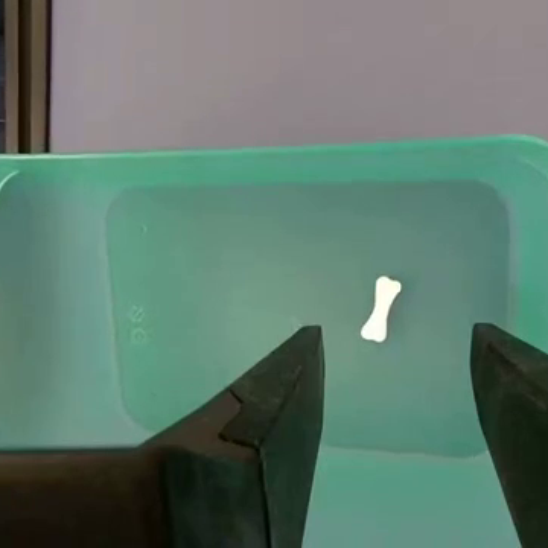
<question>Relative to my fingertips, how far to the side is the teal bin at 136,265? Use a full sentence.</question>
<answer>The left-right offset of the teal bin with respect to the end effector is 10.1 cm left.</answer>
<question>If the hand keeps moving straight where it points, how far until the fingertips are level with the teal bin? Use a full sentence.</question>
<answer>Counting only the direction the gripper points, the teal bin is ahead of the jaw tips by 10.5 cm.</answer>
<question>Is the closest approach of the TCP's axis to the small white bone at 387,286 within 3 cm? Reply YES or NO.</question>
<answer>YES.</answer>
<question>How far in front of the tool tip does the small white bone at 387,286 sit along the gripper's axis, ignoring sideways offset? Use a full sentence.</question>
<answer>For the fingertips to be even with the small white bone at 387,286, the arm must advance 8.2 cm.</answer>
